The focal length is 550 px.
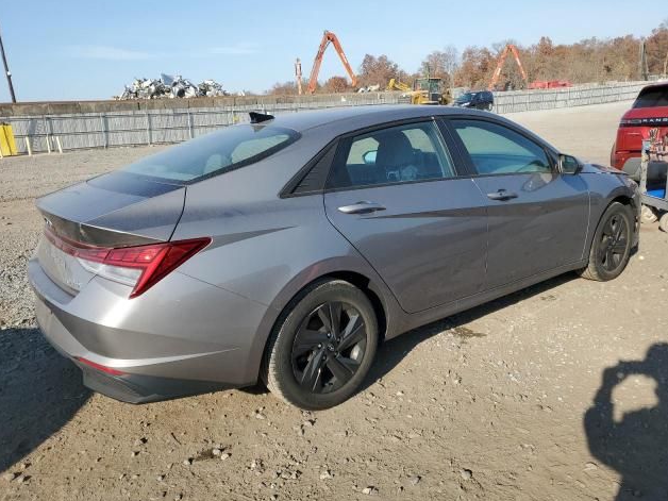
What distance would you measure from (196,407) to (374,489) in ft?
3.93

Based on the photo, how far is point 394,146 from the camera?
349 cm

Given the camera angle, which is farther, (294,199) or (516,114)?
(516,114)

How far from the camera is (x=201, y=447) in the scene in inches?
110

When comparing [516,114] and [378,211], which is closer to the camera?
[378,211]

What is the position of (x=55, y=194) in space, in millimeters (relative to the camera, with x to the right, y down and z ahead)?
(-1564, -317, 3098)

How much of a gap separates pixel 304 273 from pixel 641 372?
220 centimetres

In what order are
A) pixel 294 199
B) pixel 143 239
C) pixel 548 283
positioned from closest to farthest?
pixel 143 239 → pixel 294 199 → pixel 548 283

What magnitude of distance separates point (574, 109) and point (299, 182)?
47.8 m

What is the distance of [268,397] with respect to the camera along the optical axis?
127 inches

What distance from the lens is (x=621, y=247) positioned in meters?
4.89

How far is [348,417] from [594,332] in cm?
201

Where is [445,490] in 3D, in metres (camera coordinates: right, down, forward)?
(0.49, 1.07, 2.45)

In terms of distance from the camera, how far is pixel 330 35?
60.0 m

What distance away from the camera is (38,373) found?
3463 mm

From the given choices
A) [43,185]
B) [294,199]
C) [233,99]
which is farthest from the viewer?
[233,99]

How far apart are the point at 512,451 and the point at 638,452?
23.3 inches

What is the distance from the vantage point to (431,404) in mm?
3107

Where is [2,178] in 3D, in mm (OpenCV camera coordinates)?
(-8770, -1915, 14582)

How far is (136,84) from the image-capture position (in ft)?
141

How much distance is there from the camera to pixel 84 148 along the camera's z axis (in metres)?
26.9

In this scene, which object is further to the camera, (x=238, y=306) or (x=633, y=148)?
(x=633, y=148)

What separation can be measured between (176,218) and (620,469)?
7.73ft
